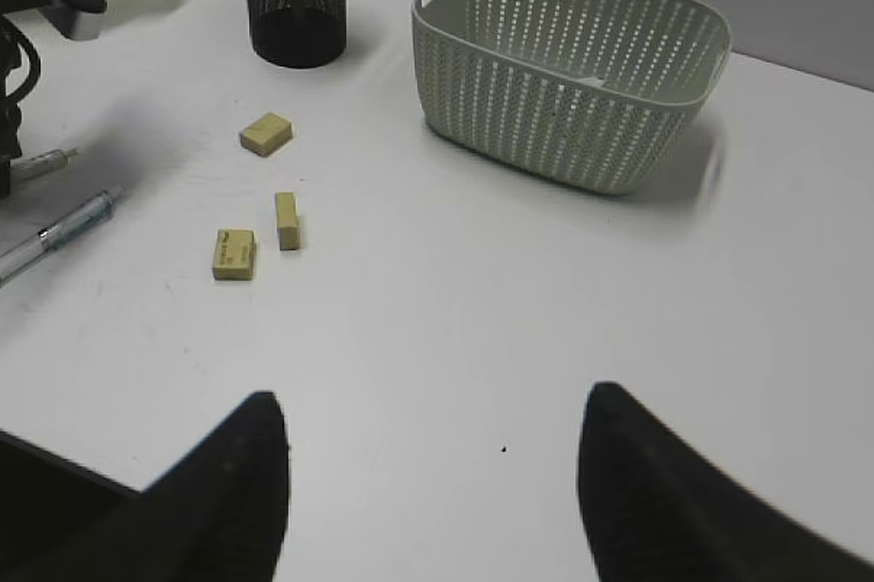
The separation between the fingertips and the basket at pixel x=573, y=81 measures 0.356 m.
